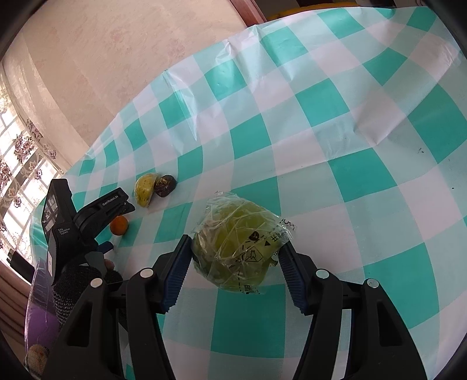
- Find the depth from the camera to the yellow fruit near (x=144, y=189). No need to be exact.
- 11 inches.
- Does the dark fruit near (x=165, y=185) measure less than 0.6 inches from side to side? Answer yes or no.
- No.
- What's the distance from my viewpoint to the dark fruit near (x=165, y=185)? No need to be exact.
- 11 inches.
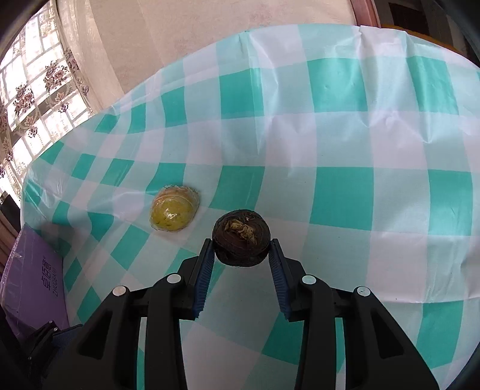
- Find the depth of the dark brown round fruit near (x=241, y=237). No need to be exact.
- 4 inches.
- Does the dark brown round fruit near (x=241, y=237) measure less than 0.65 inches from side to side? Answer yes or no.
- No.
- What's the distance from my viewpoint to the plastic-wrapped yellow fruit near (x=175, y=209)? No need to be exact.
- 8 inches.
